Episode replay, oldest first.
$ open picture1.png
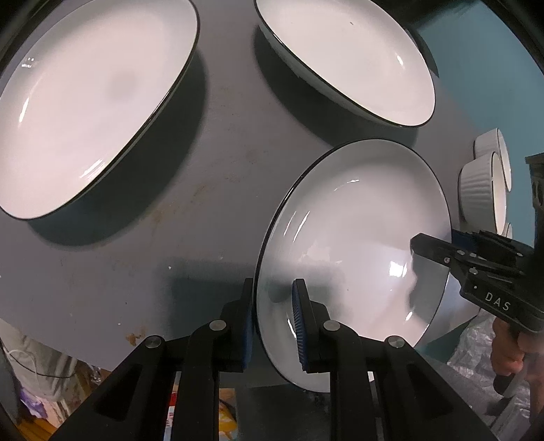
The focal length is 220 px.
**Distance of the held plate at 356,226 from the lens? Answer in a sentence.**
Relative to the camera, the held plate at 356,226 sits at a depth of 15.1 cm.

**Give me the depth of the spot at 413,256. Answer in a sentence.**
From the lens, the spot at 413,256 is about 16.5 cm away.

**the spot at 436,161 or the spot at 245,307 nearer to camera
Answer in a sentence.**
Between the spot at 436,161 and the spot at 245,307, the lens is nearest to the spot at 245,307.

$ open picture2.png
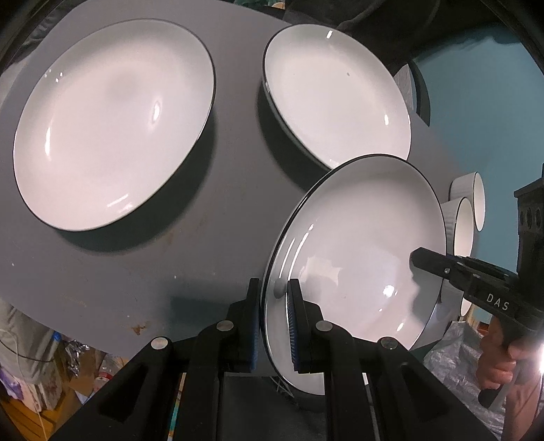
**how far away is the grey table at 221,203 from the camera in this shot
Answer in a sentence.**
The grey table at 221,203 lies at roughly 15.7 cm from the camera.

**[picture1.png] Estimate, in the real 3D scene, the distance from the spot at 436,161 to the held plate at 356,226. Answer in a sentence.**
Measured point to point, the spot at 436,161 and the held plate at 356,226 are 13.3 cm apart.

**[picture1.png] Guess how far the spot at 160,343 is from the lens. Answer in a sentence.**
The camera is separated from the spot at 160,343 by 6.3 cm.

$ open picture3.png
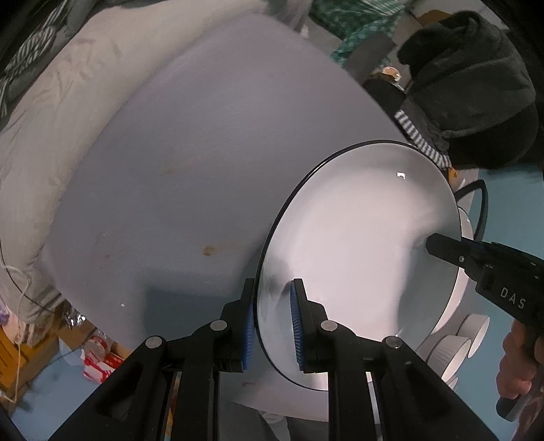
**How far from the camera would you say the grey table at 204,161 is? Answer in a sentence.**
Looking through the camera, the grey table at 204,161 is about 16.7 cm away.

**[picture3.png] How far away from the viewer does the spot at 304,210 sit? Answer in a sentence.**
Relative to the camera, the spot at 304,210 sits at a depth of 11.5 cm.

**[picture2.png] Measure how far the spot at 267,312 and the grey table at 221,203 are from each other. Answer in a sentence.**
The Euclidean distance from the spot at 267,312 to the grey table at 221,203 measures 8.7 cm.

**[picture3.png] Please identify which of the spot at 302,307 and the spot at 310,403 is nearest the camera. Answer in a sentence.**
In the depth comparison of the spot at 302,307 and the spot at 310,403, the closer one is the spot at 302,307.

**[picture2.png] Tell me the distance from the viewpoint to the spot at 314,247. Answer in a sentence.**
The camera sees the spot at 314,247 at a depth of 13.4 cm.

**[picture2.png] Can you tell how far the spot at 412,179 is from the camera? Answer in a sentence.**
The camera is separated from the spot at 412,179 by 13.0 cm.

